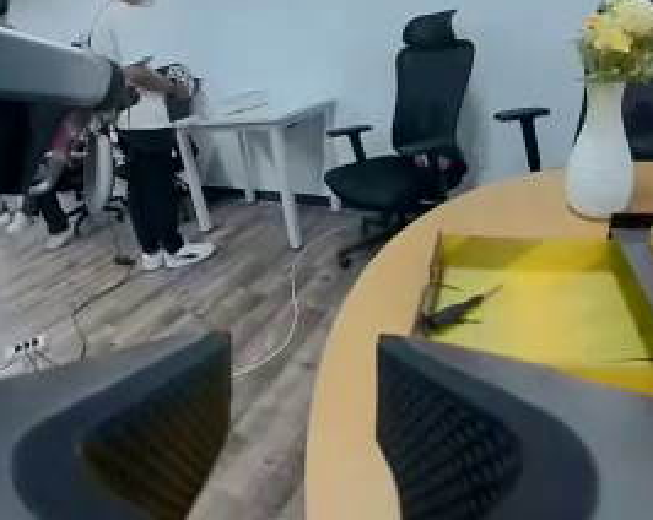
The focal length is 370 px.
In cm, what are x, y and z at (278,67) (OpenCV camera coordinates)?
(-30.5, -121.1, 211.8)

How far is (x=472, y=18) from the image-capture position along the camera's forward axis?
4.846 feet

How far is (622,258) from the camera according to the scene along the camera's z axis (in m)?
0.374

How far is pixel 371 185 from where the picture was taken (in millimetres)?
1571

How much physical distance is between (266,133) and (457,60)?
1464 mm

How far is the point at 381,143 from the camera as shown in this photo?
2.076m

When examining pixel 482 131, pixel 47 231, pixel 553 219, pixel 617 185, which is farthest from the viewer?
pixel 47 231

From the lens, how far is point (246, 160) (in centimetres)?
263.6

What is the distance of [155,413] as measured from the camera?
8.1 cm

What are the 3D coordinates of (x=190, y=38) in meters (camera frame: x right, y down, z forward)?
(-1.029, -1.612, 2.310)

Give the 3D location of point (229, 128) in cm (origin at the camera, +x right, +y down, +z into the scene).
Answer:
(-52.8, -69.4, 186.8)

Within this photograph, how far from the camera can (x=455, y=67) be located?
4.690 feet

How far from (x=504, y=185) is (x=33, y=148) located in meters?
0.709

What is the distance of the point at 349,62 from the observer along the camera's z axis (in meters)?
1.898

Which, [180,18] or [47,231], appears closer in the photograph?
[180,18]

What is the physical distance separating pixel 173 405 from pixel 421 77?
1852mm

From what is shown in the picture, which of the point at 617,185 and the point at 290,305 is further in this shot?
the point at 290,305

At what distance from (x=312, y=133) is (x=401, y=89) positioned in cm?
69.2

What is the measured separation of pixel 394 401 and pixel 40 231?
361.6cm

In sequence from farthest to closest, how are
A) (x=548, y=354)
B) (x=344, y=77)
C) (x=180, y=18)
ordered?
(x=180, y=18) → (x=344, y=77) → (x=548, y=354)

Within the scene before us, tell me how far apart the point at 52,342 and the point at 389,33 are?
7.541ft

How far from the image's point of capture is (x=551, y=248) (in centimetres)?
40.4

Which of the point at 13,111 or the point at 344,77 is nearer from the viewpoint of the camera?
the point at 13,111
